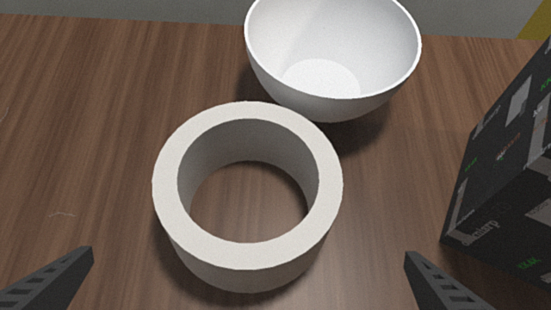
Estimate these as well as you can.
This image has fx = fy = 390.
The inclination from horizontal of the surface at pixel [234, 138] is 90 deg.
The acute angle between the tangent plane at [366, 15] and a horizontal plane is 72 deg.
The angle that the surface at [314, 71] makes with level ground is 0 deg.
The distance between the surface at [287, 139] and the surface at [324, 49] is 0.11 meters.
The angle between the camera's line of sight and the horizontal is 58 deg.
